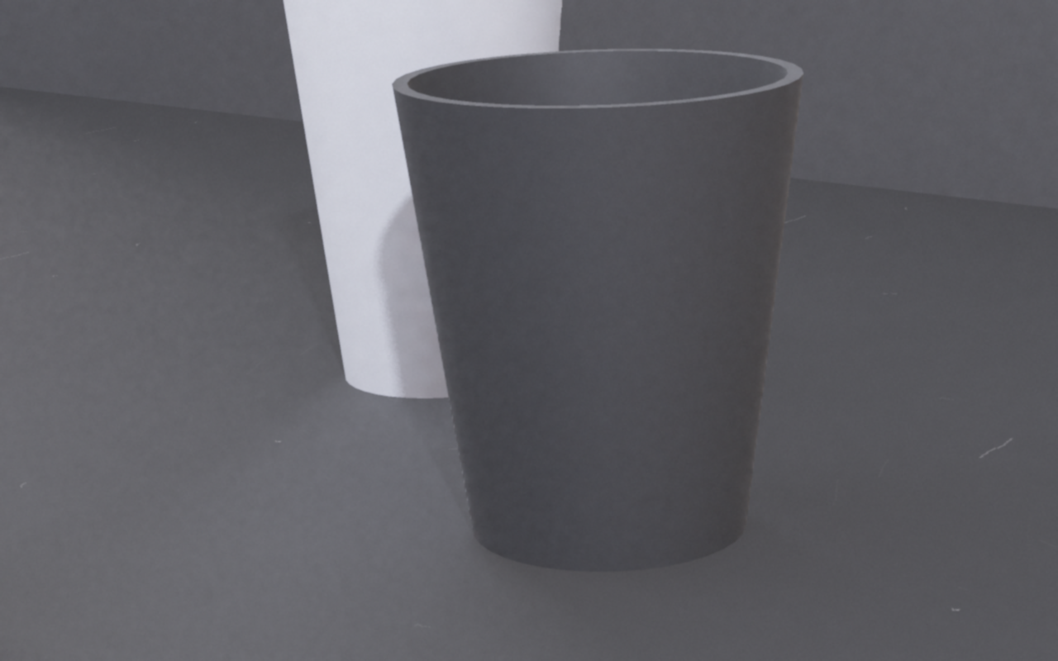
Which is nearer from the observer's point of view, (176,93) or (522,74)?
(522,74)

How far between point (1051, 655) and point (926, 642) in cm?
2.2

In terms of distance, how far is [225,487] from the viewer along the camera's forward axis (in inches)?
20.15

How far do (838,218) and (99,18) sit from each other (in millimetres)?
459

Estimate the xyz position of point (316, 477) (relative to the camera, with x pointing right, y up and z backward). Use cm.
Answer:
(-4.8, -3.3, -51.7)

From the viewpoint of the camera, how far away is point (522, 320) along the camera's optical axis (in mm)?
436

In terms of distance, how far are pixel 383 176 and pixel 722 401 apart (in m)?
0.142

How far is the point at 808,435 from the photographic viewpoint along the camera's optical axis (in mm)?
535

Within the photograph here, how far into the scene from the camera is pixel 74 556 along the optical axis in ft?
1.544

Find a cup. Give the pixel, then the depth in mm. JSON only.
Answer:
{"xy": [603, 290], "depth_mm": 429}

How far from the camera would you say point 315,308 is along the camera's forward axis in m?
0.673

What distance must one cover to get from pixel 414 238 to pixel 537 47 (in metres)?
0.055

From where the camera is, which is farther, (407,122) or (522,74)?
(522,74)

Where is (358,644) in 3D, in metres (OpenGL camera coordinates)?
(-0.031, -0.057, -0.419)

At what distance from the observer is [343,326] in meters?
0.585

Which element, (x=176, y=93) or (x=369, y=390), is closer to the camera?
(x=369, y=390)

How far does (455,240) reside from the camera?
0.440 meters

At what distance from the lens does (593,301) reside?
0.430 meters
